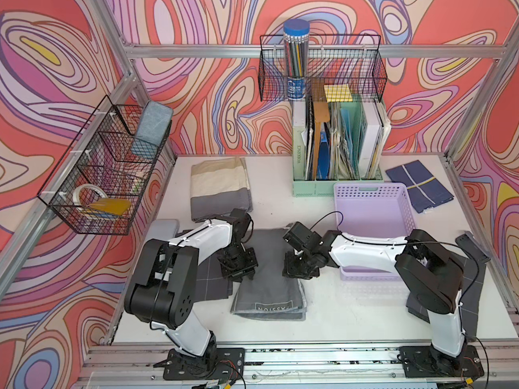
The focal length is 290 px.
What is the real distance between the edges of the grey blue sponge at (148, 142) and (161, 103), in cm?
11.5
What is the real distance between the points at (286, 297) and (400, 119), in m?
0.785
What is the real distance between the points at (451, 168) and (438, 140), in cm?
13.2
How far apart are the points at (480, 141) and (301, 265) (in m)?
0.811
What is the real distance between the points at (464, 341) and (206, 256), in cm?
59.2
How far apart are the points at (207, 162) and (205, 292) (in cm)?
52.8
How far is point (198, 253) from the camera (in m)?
0.503
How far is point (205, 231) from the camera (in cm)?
60.0
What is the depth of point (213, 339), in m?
0.676
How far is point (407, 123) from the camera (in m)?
1.162
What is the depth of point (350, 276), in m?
0.860
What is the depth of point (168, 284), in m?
0.491
